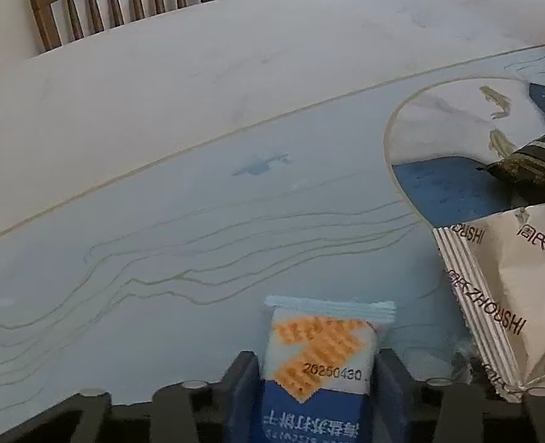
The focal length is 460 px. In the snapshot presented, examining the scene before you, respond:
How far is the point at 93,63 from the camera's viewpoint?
0.414 m

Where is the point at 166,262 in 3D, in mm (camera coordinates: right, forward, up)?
(-50, 215, -19)

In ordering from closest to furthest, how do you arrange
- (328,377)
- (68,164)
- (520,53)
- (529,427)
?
(529,427), (328,377), (68,164), (520,53)

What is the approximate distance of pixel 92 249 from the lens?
226 millimetres

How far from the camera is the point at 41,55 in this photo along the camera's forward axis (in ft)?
1.499

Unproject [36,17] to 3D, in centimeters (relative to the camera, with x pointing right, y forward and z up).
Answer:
(-54.0, 87.8, 46.4)

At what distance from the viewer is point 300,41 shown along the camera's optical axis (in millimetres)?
406

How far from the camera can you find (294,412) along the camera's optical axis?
0.424ft

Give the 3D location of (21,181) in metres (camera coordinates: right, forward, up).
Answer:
(-0.169, 0.278, 0.029)

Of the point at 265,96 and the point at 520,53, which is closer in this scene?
the point at 265,96

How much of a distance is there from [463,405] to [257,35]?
405mm

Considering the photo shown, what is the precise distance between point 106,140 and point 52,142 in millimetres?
47

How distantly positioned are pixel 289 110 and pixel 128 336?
19.0 centimetres

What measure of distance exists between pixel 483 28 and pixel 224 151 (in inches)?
13.73

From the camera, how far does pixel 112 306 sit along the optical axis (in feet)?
0.650

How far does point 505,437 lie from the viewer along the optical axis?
81mm

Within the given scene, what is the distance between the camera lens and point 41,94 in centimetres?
37.6

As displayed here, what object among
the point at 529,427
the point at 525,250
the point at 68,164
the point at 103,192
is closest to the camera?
the point at 529,427

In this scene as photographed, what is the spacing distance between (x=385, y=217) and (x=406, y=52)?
223mm

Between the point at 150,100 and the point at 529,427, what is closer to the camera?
the point at 529,427

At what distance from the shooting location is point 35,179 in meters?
0.278

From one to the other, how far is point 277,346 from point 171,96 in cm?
25.0

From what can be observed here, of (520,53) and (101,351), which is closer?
(101,351)
